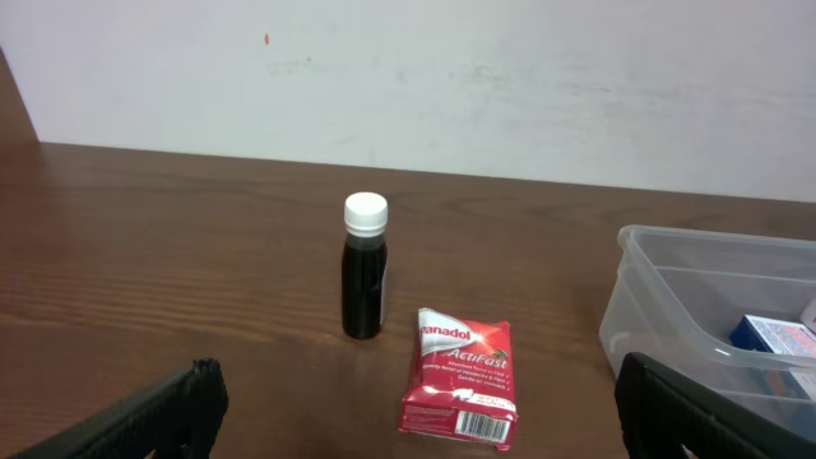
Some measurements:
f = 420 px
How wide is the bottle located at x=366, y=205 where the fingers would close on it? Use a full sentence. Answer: In reality, the bottle located at x=366, y=205 is 3.1cm wide.
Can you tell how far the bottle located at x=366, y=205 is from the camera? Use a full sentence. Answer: The distance from the camera to the bottle located at x=366, y=205 is 28.0cm.
